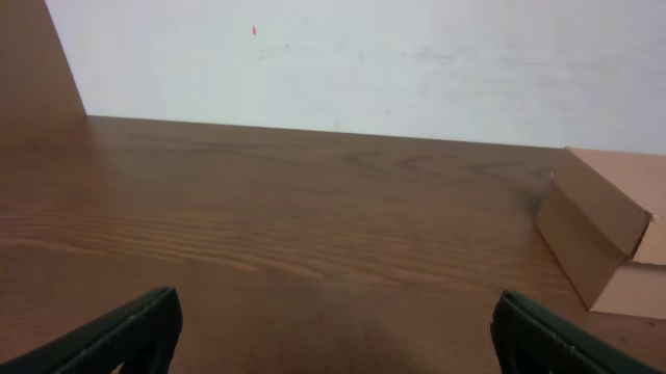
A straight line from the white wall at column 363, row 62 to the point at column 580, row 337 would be 55.2cm long.
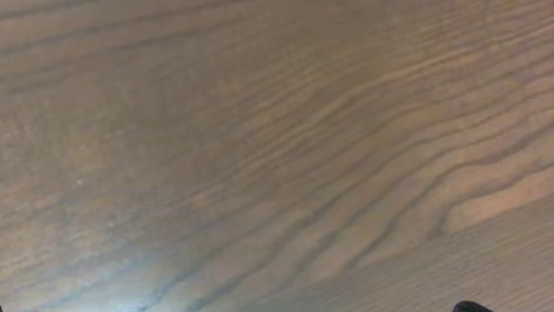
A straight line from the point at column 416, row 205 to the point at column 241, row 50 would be 16.6cm long.
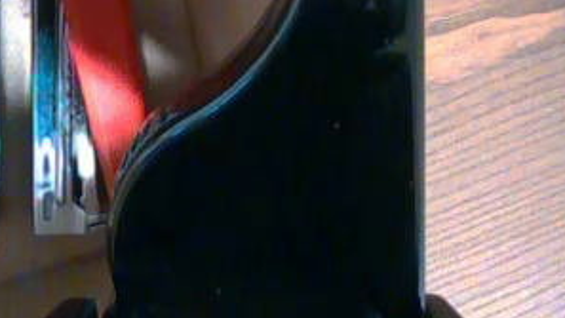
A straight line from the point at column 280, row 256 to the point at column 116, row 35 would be 8.7cm long.
